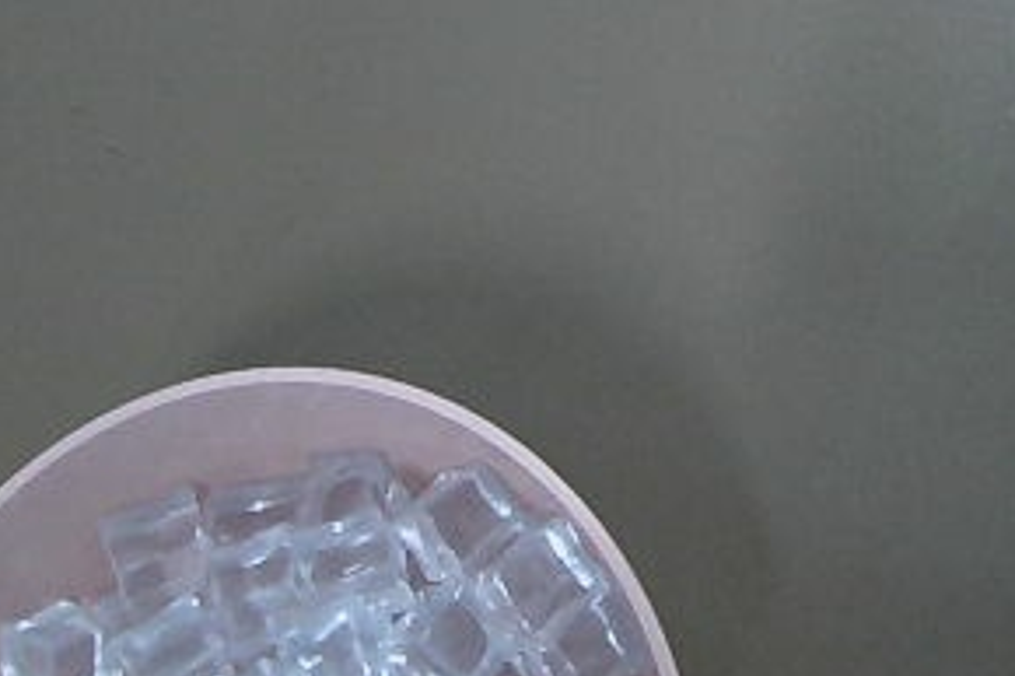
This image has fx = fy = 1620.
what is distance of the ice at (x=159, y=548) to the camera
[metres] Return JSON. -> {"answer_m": 0.408}
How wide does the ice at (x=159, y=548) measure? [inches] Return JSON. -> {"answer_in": 0.9}
